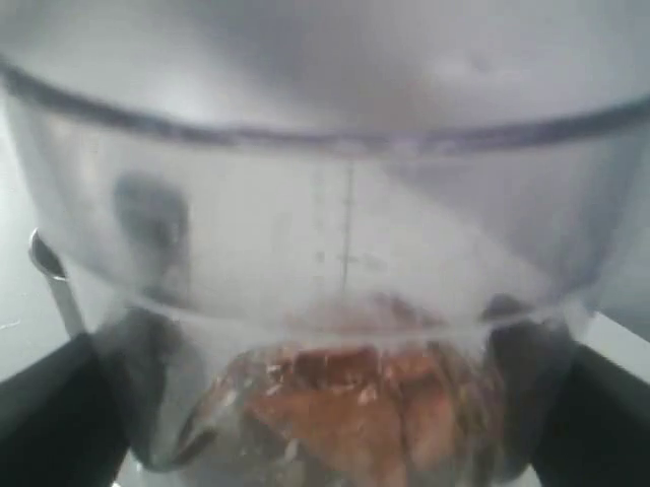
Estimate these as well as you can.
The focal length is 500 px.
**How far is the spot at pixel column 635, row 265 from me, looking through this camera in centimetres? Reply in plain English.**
Around 61.1 cm.

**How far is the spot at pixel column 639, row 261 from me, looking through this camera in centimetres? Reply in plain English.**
Around 60.8 cm.

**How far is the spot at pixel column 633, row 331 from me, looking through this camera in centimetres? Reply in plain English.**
Around 57.6 cm.

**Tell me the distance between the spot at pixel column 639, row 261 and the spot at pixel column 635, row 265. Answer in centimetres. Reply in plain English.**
Straight line: 0.7 cm.

